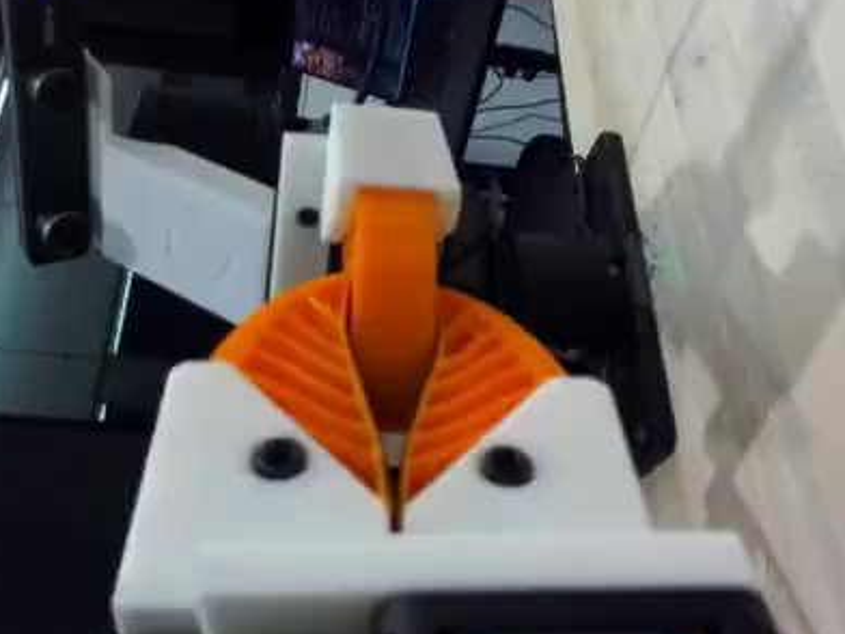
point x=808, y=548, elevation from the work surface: 0.0 cm.
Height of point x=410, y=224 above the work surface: 17.0 cm.
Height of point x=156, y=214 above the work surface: 24.5 cm.
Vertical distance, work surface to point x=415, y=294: 16.9 cm.
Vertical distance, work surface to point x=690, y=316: 0.0 cm.
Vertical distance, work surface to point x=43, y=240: 29.4 cm.
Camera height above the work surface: 18.7 cm.
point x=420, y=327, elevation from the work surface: 16.7 cm.
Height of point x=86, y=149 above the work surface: 27.7 cm.
